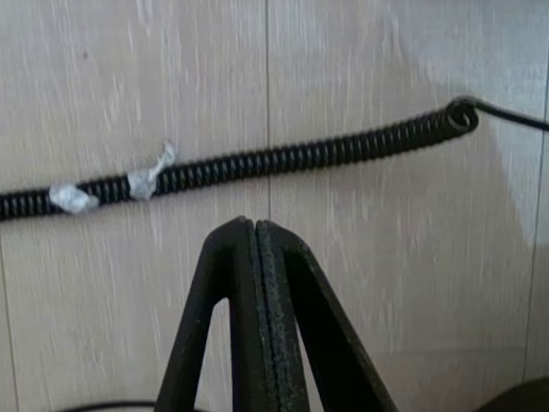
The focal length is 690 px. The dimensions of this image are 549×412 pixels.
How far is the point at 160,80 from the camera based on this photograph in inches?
19.11

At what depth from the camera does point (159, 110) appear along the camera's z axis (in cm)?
48.8

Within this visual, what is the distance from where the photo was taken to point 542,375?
554mm

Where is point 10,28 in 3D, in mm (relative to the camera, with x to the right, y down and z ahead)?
(-182, -122, 468)

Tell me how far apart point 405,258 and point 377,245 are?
0.023m

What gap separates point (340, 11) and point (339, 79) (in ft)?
0.146

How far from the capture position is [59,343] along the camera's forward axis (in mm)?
513

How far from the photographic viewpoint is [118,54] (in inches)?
18.88

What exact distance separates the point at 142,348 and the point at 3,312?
0.109 m

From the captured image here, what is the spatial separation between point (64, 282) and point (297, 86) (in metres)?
0.223

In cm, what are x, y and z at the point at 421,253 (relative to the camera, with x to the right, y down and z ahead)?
(10.6, 3.6, 52.5)

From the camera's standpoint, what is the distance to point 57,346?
51.3 centimetres

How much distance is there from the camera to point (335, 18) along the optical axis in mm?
490

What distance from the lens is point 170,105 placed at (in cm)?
48.8

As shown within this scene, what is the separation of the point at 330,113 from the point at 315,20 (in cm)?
6.3

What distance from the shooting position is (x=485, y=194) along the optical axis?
0.522m

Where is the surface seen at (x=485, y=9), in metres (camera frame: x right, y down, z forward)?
(0.140, -0.132, 0.501)

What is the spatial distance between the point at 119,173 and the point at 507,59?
0.280m
